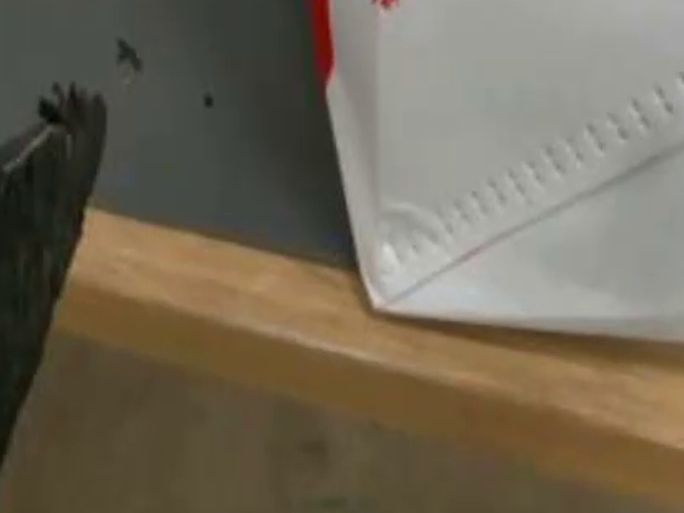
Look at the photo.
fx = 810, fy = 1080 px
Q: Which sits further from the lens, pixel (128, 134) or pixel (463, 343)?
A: pixel (128, 134)
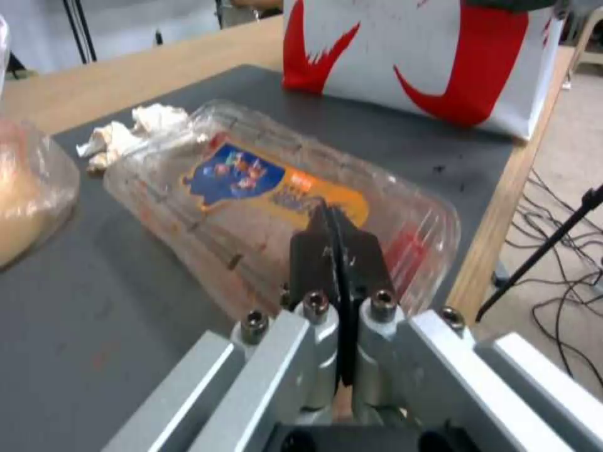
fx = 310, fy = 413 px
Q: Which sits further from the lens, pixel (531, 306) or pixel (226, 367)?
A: pixel (531, 306)
